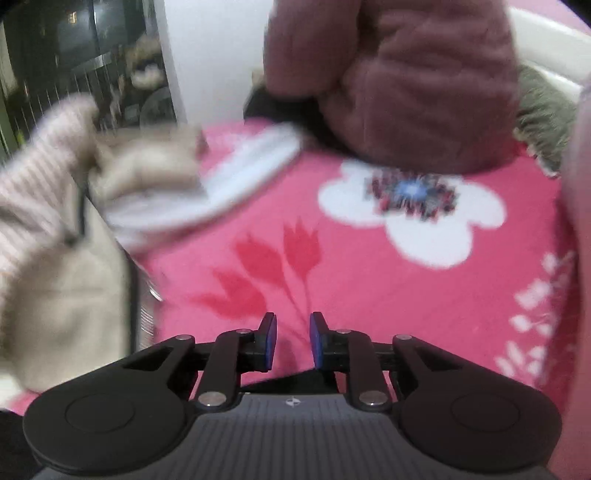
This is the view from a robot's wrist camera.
What's the distance from my viewpoint to the pink flowered blanket at pixel [369, 281]?
Roughly 20.7 cm.
10 cm — is the spot at pixel [377, 62] closer than that to the camera? (Y/N)
N
I wonder if the spot at pixel [343, 223] is further away from the camera than the white striped cloth at pixel [236, 177]. (Y/N)
N
How far from the camera would you say the spot at pixel [350, 134] is?
The spot at pixel [350, 134] sits about 35.8 cm away.
Tell me if the spot at pixel [161, 63] is beyond 300 cm from the camera. (Y/N)
N
